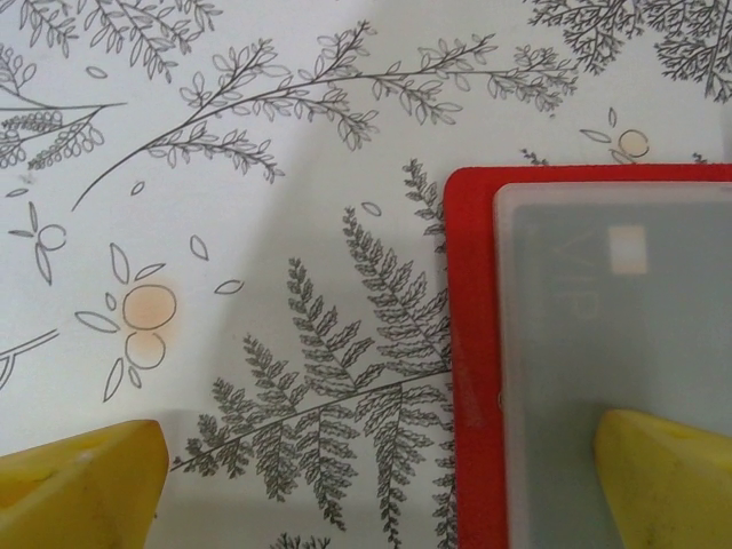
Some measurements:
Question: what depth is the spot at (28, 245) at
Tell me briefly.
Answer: The z-distance from the camera to the spot at (28, 245) is 108 millimetres.

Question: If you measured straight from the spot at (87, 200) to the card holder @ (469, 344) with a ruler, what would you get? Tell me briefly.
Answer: The card holder @ (469, 344) lies at a distance from the spot at (87, 200) of about 99 millimetres.

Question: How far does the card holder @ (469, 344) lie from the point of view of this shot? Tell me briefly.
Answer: The distance from the camera to the card holder @ (469, 344) is 103 millimetres.

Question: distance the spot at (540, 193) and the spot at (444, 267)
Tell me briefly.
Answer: The distance separating the spot at (540, 193) and the spot at (444, 267) is roughly 29 millimetres.

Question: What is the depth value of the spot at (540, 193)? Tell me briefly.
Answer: The spot at (540, 193) sits 106 millimetres from the camera.

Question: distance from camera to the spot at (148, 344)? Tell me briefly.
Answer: The distance between the lens and the spot at (148, 344) is 104 millimetres.

